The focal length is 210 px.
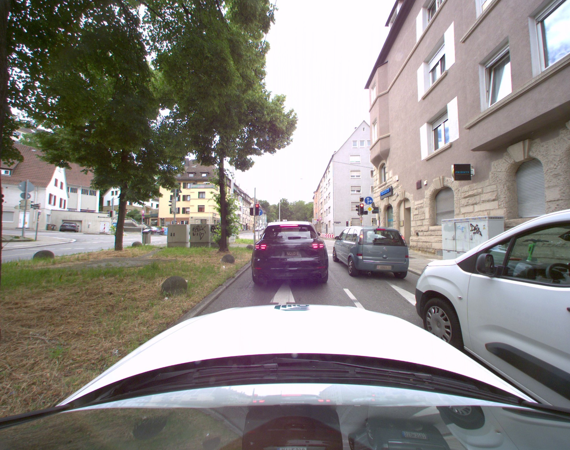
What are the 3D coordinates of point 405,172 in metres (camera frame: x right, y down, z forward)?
(7.08, -3.08, 12.91)

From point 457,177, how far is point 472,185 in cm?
62

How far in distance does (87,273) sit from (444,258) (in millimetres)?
7229

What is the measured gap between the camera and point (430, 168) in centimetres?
1056

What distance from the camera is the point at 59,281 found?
4431 millimetres

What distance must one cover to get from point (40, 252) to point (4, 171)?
12.5 meters

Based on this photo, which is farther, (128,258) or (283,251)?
(128,258)

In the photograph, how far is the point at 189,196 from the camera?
50981mm

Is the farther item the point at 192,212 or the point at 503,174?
the point at 192,212

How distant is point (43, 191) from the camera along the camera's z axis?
31.0 meters

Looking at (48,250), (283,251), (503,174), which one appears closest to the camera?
(283,251)

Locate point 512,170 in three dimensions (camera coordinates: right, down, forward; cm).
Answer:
(707, -167, 675)

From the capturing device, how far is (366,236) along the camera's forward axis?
6.42 m

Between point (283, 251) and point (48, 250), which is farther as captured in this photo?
point (48, 250)

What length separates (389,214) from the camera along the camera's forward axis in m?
16.1

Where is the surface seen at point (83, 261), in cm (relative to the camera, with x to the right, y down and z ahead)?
(-736, 133, 764)

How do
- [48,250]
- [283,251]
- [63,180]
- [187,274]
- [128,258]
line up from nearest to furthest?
[283,251]
[187,274]
[128,258]
[48,250]
[63,180]

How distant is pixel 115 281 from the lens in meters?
4.65

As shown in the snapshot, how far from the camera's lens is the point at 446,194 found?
9903 mm

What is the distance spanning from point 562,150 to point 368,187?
3170cm

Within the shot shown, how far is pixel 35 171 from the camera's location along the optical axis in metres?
31.9

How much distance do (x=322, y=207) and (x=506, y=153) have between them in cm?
4466

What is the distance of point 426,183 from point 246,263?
971 centimetres
